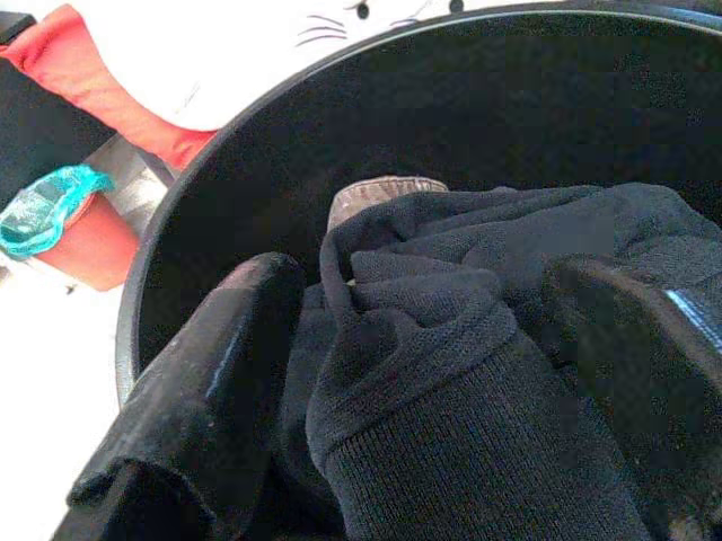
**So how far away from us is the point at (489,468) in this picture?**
Looks like 3.5 inches.

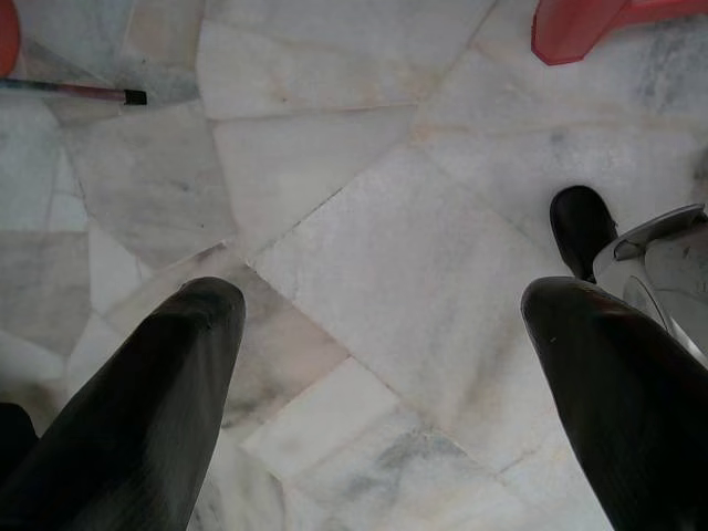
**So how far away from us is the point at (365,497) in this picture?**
Looks like 31.2 inches.

